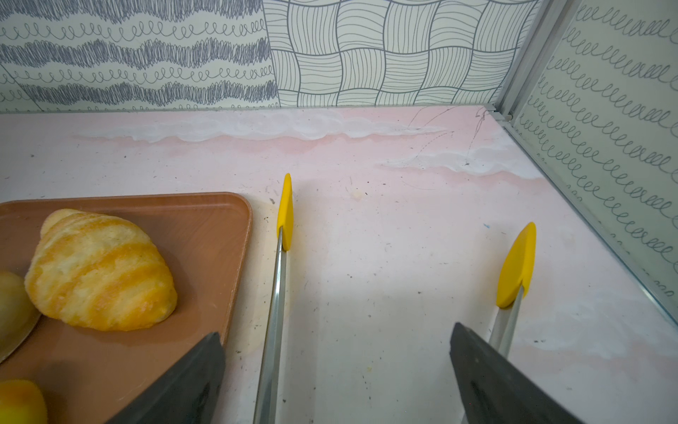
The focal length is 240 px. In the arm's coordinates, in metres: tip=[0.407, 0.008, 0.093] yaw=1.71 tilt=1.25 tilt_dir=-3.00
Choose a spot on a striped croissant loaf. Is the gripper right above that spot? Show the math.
Striped croissant loaf: pixel (100, 283)
Going straight down, the gripper lands at: (336, 386)
Offset right in the image: about -0.151 m
Offset up in the image: about 0.041 m
Image right, in the arm's axes = (cos(yaw), sin(yaw)) = (cos(1.71), sin(1.71)) = (-0.139, 0.990)
Image up, in the arm's axes = (-sin(yaw), cos(yaw)) = (-0.990, -0.139)
Move = offset right * image right + offset up * image up = -0.151 * (-0.139, 0.990) + 0.041 * (-0.990, -0.139) = (-0.020, -0.155) m
New position = tip + move = (0.407, 0.008) + (-0.020, -0.155) = (0.387, -0.147) m
Length of the move = sqrt((-0.020)^2 + (-0.155)^2) = 0.156 m
Lined up (within 0.02 m)? 0.156 >= 0.02, so no
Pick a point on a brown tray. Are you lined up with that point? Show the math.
Brown tray: pixel (90, 368)
Going straight down, the gripper lands at: (336, 386)
Offset right in the image: about -0.159 m
Offset up in the image: about 0.007 m
Image right, in the arm's axes = (cos(yaw), sin(yaw)) = (cos(1.71), sin(1.71)) = (-0.139, 0.990)
Image up, in the arm's axes = (-sin(yaw), cos(yaw)) = (-0.990, -0.139)
Move = offset right * image right + offset up * image up = -0.159 * (-0.139, 0.990) + 0.007 * (-0.990, -0.139) = (0.015, -0.158) m
New position = tip + move = (0.407, 0.008) + (0.015, -0.158) = (0.422, -0.150) m
Length of the move = sqrt(0.015^2 + (-0.158)^2) = 0.159 m
Lined up (within 0.02 m)? 0.159 >= 0.02, so no
